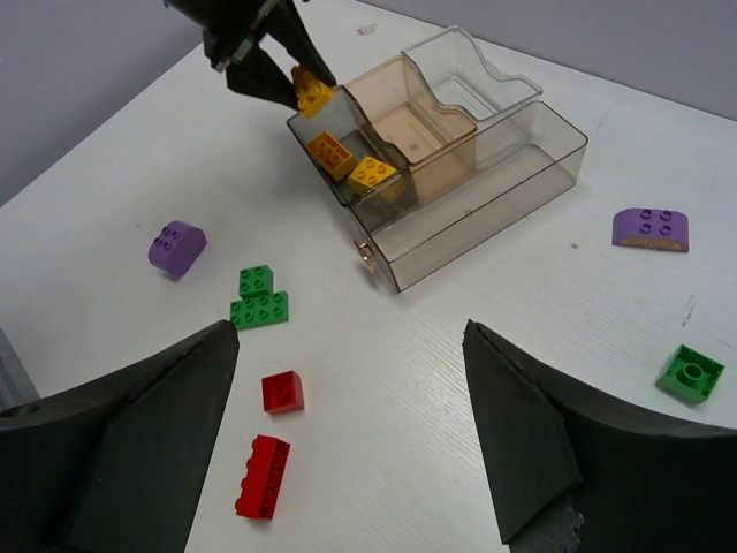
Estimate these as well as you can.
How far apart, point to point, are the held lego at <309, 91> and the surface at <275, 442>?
Approx. 316 millimetres.
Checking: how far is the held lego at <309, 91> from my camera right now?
Approx. 417 millimetres.
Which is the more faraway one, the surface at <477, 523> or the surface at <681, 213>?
The surface at <681, 213>.
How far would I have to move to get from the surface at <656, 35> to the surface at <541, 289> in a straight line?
Approx. 289 millimetres.
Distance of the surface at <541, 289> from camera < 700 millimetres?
Yes.
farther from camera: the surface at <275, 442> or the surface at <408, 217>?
The surface at <408, 217>.
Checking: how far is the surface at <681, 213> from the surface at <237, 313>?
Approx. 444 millimetres.
